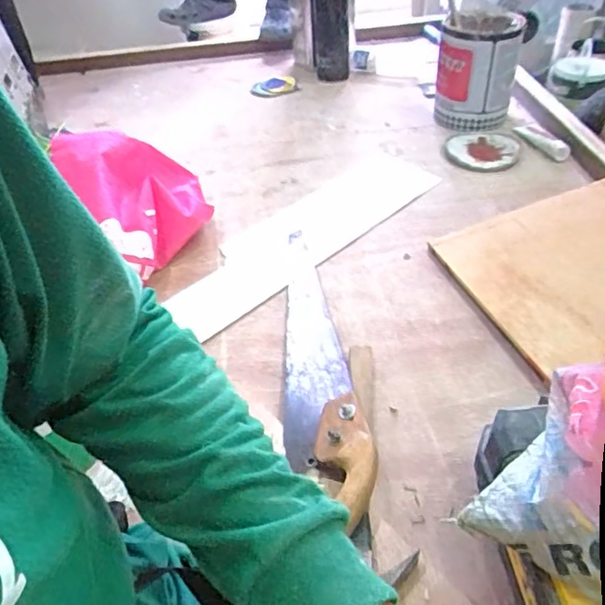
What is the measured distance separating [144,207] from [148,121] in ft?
1.89

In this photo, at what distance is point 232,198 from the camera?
109.2cm

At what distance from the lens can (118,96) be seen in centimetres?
152.5

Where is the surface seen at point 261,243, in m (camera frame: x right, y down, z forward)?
(-0.073, -0.103, 0.960)

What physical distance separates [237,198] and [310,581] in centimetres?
90.5

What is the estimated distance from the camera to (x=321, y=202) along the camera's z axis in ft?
3.45

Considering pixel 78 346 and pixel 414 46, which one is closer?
pixel 78 346

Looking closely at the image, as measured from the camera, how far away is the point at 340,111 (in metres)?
1.36

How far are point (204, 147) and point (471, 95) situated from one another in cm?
61.6

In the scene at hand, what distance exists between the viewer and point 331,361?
709mm

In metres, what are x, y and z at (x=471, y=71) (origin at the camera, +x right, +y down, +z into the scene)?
(0.368, -0.503, 1.194)

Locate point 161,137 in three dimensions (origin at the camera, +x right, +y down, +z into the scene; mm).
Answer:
(-346, -407, 1348)

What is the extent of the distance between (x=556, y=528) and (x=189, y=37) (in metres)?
1.81

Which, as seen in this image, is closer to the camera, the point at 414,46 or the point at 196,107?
the point at 196,107

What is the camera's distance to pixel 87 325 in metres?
0.30

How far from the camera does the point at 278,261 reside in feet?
3.00

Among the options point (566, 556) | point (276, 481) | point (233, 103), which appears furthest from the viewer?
point (233, 103)

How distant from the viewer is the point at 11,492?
0.22 meters

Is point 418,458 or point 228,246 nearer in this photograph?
point 418,458

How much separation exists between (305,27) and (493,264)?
3.511ft

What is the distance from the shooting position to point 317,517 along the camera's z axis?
290 millimetres

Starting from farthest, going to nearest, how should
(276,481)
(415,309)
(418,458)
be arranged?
(415,309) → (418,458) → (276,481)

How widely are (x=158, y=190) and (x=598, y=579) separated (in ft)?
2.60
